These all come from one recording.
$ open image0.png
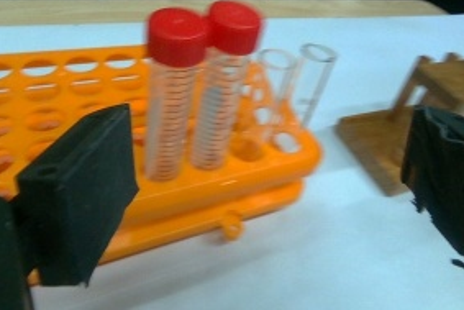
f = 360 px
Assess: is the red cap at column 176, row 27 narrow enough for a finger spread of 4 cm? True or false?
true

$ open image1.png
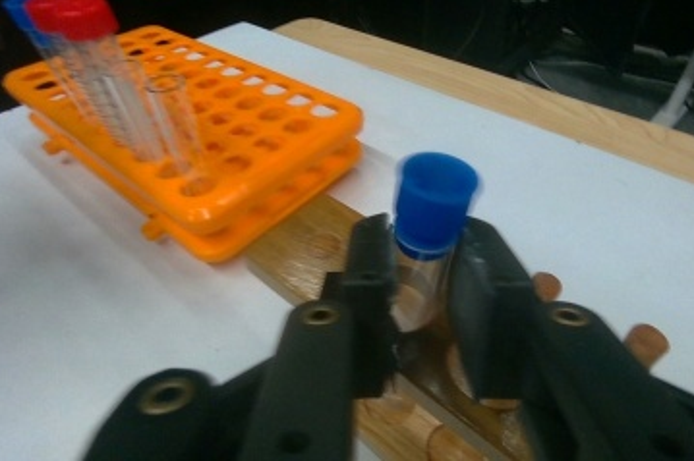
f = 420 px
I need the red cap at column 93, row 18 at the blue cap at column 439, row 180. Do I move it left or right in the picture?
right

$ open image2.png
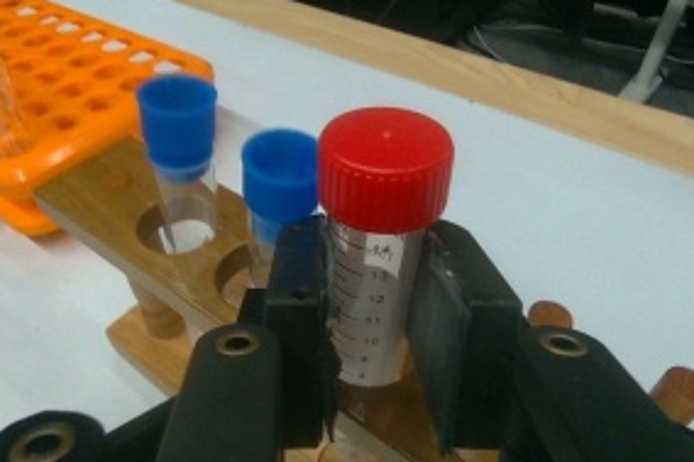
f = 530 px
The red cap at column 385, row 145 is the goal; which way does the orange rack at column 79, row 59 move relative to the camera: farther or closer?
closer

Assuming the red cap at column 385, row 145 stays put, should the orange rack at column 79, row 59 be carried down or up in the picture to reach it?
down

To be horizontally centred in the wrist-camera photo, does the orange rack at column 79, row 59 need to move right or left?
right

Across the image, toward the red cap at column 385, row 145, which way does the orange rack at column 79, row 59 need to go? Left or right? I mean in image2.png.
right

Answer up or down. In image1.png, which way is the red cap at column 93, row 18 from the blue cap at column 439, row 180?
up

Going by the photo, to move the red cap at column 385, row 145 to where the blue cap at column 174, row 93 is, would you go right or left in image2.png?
left

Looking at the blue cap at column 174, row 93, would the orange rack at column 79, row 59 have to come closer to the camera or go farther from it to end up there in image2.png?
closer

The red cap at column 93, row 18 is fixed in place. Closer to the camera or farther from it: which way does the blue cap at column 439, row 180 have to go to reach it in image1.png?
farther

